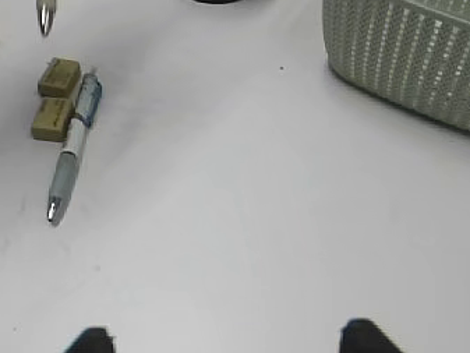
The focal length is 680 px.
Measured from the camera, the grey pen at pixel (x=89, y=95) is 491 millimeters away.
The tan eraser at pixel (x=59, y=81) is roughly 25 millimeters across.
